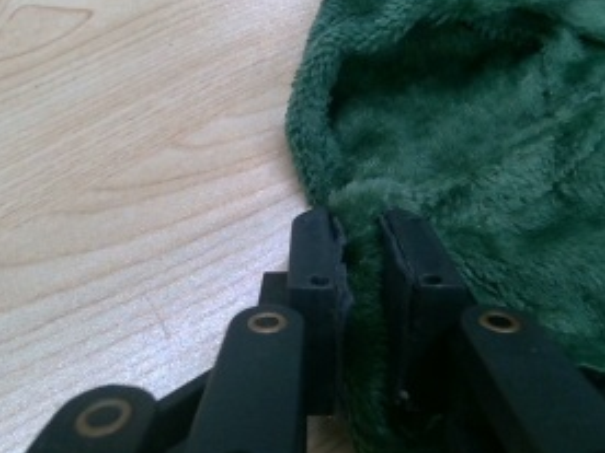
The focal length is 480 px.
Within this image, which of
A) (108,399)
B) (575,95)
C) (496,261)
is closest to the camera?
(108,399)

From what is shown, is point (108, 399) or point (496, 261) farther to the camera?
point (496, 261)

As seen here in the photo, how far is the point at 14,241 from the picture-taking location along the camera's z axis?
0.361ft

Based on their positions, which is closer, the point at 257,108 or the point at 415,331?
the point at 415,331

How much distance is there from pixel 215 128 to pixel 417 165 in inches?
2.13

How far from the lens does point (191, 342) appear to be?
0.346 feet

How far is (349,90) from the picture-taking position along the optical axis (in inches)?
4.05

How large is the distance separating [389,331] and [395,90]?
0.059 metres

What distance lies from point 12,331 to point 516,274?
10.4cm

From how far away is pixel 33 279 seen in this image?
4.23 inches

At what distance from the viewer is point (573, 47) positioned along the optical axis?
0.130m

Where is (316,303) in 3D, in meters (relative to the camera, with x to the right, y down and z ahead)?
(0.002, 0.012, 0.072)

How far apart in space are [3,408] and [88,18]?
0.334 ft

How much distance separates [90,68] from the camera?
0.418 feet

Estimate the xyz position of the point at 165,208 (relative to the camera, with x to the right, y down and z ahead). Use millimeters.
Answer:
(-33, -4, 116)

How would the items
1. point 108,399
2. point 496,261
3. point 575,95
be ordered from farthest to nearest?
point 575,95 → point 496,261 → point 108,399

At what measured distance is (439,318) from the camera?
7.2cm

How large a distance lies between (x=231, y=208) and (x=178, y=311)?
27 millimetres

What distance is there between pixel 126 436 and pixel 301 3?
127 mm

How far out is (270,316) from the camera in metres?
0.069

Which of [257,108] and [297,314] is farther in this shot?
[257,108]

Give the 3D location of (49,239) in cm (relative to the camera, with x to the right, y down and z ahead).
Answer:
(-5.9, 0.3, 11.1)

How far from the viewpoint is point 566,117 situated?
0.116m
